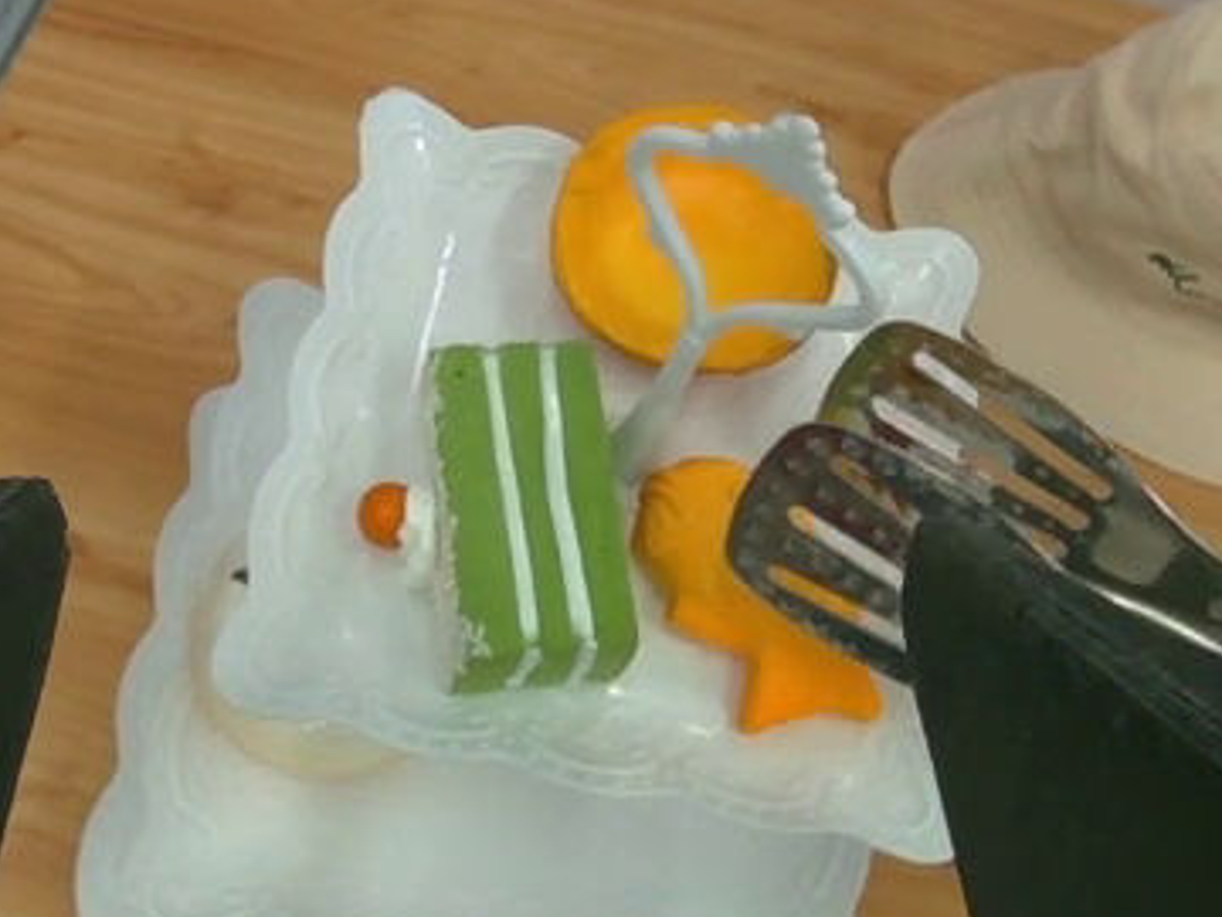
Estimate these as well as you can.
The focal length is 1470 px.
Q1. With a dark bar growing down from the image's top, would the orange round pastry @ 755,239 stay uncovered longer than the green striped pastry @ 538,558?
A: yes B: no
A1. B: no

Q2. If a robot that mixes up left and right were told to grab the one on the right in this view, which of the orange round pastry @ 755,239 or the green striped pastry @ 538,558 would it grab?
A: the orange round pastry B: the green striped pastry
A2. B: the green striped pastry

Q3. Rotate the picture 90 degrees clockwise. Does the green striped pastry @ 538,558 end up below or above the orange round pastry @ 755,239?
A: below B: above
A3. B: above

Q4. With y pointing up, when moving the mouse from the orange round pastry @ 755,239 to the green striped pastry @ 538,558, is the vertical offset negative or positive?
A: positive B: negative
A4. B: negative

